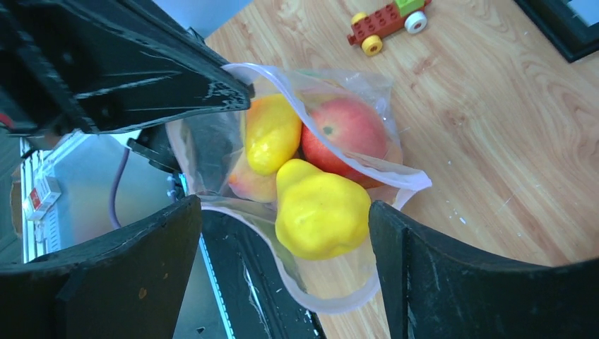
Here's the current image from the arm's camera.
- Of the gripper's right or left sides in the wrist camera view, which one lacks the apple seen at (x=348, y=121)?
= left
- Viewing the camera frame through a mirror by mistake, on which side of the gripper would the apple seem to be, right or left?
= left
